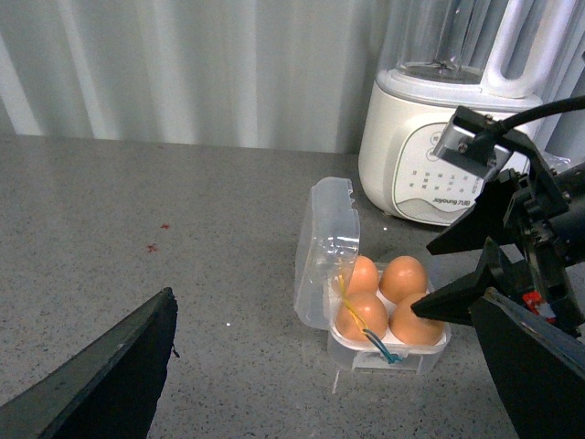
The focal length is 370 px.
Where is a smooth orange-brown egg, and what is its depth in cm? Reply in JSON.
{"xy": [405, 278], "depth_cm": 31.7}
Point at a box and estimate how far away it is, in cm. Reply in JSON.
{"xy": [327, 249], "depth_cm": 24.2}
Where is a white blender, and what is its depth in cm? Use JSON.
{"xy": [452, 50], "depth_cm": 49.1}
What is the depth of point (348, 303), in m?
0.286
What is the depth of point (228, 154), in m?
0.705
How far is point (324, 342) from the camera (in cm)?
32.5
